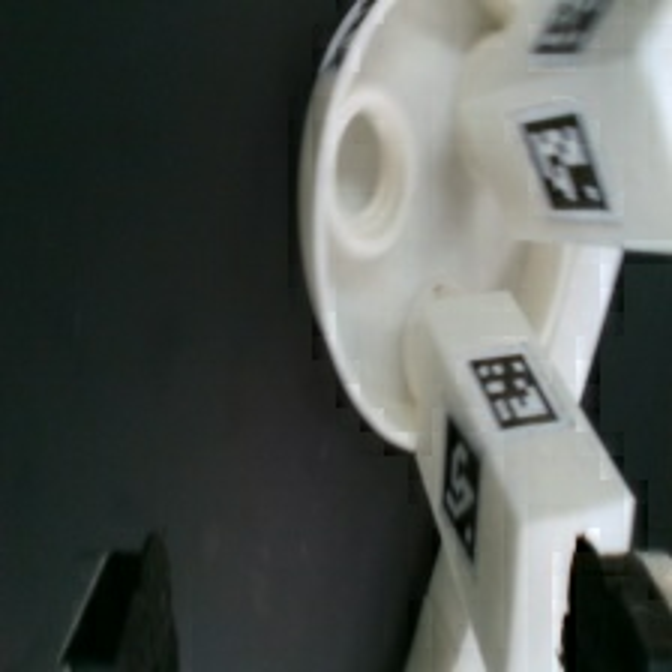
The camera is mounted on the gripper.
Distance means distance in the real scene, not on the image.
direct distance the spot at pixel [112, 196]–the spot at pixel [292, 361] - 7.4 centimeters
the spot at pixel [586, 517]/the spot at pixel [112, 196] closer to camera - The spot at pixel [586, 517]
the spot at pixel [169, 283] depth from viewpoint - 17.5 centimeters
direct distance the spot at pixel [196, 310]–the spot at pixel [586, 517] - 13.5 centimeters
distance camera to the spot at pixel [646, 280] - 23.4 centimeters
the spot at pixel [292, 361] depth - 19.3 centimeters
